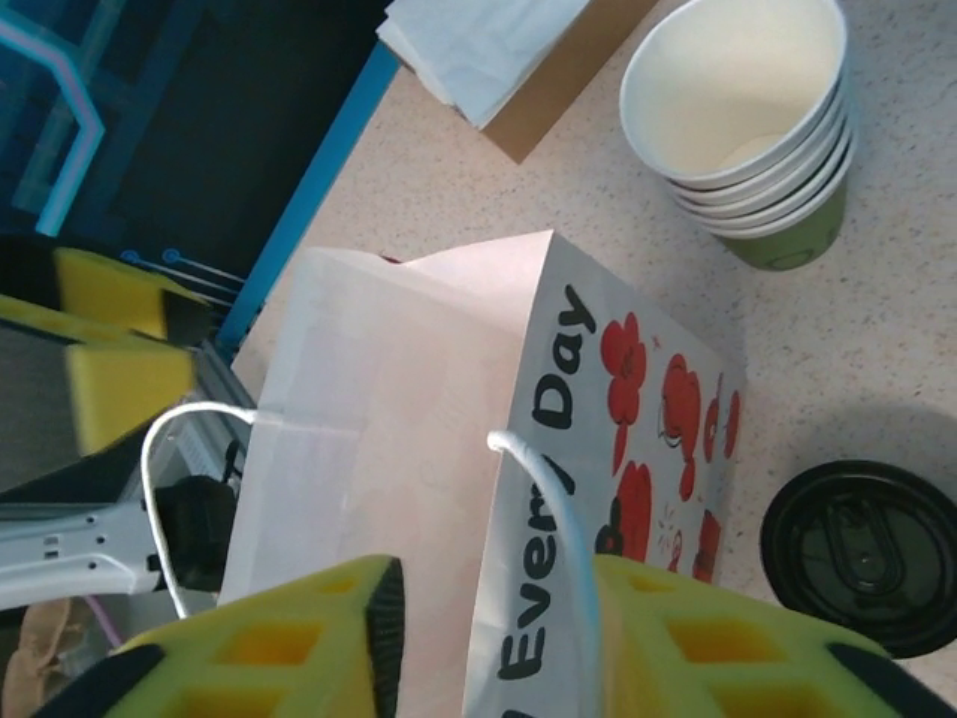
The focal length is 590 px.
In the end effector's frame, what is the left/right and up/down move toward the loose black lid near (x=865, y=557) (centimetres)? Aligning the claw with the loose black lid near (x=865, y=557) in the gripper frame takes 18.8 cm right and 14.0 cm down.
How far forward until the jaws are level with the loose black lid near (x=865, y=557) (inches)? 5.8 in or so.
